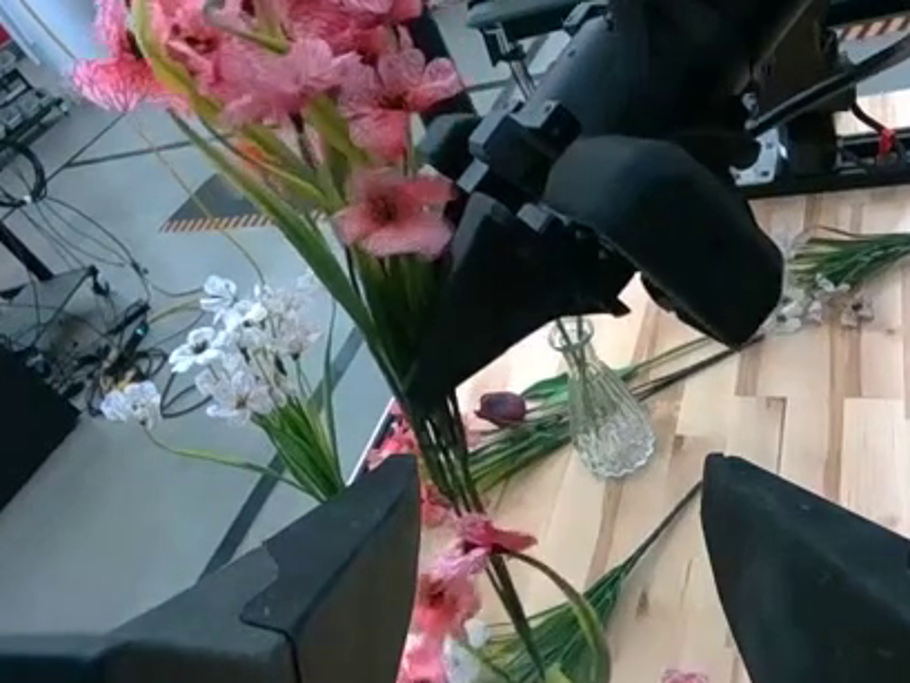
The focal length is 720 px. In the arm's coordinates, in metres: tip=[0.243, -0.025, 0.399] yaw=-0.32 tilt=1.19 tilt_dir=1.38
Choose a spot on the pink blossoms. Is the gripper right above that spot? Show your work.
Pink blossoms: pixel (337, 85)
Going straight down, the gripper lands: below the image
Offset right in the image ≈ -0.048 m
Offset up in the image ≈ 0.127 m
Image right, in the arm's axes = (cos(yaw), sin(yaw)) = (cos(-0.32), sin(-0.32)) = (0.949, -0.315)
Image up, in the arm's axes = (-sin(yaw), cos(yaw)) = (0.315, 0.949)
Move = offset right · image right + offset up · image up = -0.048 · (0.949, -0.315) + 0.127 · (0.315, 0.949) = (-0.006, 0.136) m
Goal = tip + move = (0.243, -0.025) + (-0.006, 0.136) = (0.237, 0.111) m
Distance to move = √((-0.006)² + 0.136²) = 0.136 m
Lined up (within 0.02 m)? 0.136 ≥ 0.02, so no
